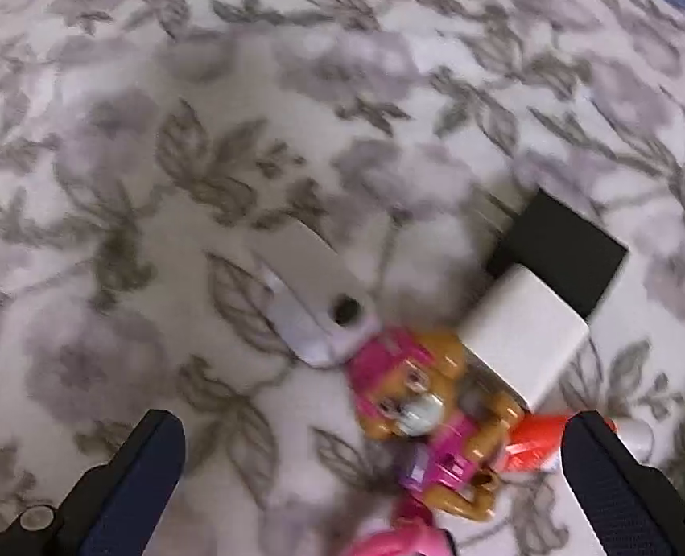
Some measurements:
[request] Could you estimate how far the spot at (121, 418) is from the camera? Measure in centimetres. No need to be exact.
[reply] From the lens, the spot at (121, 418) is about 19 cm away.
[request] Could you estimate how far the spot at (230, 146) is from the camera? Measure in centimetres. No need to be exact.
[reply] From the lens, the spot at (230, 146) is about 23 cm away.
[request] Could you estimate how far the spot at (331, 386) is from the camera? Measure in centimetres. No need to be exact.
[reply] From the lens, the spot at (331, 386) is about 19 cm away.
